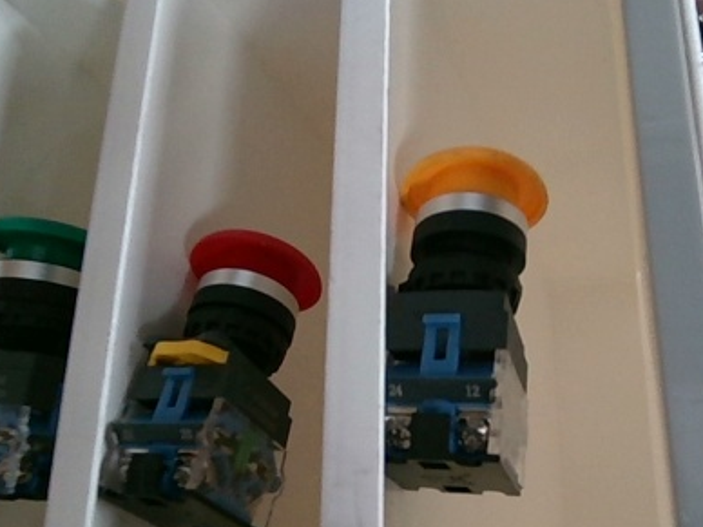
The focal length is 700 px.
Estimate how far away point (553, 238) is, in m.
0.29
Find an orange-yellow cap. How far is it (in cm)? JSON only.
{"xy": [464, 169], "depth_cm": 17.1}
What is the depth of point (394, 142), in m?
0.17
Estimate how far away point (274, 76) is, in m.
0.23
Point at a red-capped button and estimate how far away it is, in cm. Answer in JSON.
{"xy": [238, 247], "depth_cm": 18.6}
